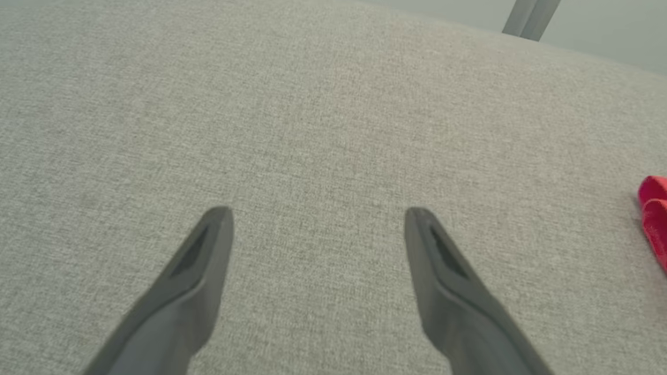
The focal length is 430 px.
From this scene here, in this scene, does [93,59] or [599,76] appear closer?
[93,59]

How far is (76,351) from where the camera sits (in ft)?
0.464

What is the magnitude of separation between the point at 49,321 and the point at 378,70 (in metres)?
0.236

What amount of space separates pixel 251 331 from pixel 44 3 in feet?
0.966

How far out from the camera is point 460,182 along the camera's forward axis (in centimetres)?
22.8

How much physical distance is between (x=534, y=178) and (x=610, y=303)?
0.074 metres

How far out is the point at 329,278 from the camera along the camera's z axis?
0.177 meters

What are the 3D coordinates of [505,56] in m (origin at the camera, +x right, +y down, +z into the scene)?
(0.135, -0.103, 0.351)

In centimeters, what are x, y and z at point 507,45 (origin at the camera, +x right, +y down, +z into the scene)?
(14.5, -11.9, 37.4)

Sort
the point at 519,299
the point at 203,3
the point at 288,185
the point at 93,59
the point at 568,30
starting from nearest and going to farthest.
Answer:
1. the point at 519,299
2. the point at 288,185
3. the point at 93,59
4. the point at 203,3
5. the point at 568,30

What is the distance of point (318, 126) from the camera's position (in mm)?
240

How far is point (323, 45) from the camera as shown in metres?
0.311

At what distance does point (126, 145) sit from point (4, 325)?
0.316 feet

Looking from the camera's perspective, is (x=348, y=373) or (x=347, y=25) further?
(x=347, y=25)

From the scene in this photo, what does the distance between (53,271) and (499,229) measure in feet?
0.636

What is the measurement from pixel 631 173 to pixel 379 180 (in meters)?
0.155

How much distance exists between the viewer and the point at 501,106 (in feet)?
0.948

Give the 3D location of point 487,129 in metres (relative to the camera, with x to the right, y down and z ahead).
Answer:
(0.092, -0.034, 0.266)

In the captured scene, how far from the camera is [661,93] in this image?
0.358m

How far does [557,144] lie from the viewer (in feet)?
0.878

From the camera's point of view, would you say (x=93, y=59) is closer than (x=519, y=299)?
No

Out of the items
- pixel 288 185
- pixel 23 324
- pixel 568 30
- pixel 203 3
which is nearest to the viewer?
pixel 23 324

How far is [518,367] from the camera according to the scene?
0.230ft
